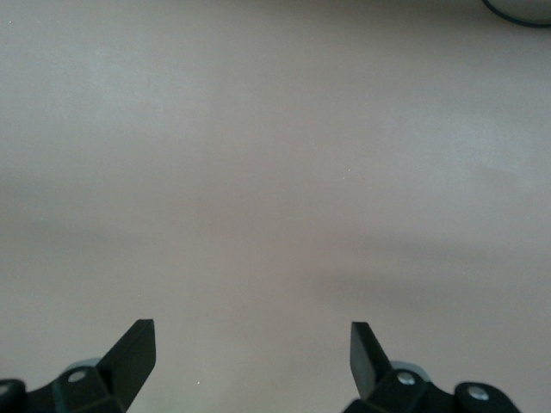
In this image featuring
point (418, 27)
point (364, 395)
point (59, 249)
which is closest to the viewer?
point (364, 395)

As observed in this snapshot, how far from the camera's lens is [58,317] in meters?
0.603

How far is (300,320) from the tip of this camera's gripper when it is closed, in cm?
46.7

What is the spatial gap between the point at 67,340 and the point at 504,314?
0.806 metres

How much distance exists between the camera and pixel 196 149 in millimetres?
558

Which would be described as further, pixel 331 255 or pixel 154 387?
pixel 154 387

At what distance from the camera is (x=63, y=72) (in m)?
0.535

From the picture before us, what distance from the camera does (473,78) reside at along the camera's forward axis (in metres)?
0.543

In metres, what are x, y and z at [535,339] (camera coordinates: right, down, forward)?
(0.475, 0.243, 0.609)

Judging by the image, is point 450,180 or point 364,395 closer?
point 364,395

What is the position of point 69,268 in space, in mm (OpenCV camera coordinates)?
(-371, 109, 589)

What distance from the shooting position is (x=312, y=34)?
530 millimetres

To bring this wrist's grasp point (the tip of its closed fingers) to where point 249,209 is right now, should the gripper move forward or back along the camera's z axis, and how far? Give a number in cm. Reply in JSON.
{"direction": "forward", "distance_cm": 41.0}

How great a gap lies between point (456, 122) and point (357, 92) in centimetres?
17.5

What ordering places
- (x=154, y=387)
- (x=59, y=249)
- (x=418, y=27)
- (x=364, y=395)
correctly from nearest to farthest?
1. (x=364, y=395)
2. (x=418, y=27)
3. (x=59, y=249)
4. (x=154, y=387)

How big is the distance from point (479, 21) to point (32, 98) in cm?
73.5

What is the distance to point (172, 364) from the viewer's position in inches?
24.39

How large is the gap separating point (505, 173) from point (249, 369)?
57.7cm

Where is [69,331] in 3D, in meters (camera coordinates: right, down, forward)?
(-0.384, 0.229, 0.608)

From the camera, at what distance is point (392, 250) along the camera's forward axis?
586mm

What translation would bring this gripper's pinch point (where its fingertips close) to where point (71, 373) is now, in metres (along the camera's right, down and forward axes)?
(-0.058, -0.005, -0.054)

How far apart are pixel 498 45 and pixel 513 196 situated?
0.253 metres

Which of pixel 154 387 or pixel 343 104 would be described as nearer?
pixel 343 104

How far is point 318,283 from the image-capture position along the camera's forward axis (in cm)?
59.4

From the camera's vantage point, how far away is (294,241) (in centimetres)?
58.2

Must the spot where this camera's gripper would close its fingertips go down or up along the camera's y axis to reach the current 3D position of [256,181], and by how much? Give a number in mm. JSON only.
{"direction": "up", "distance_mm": 105}

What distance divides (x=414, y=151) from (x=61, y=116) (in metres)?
0.592
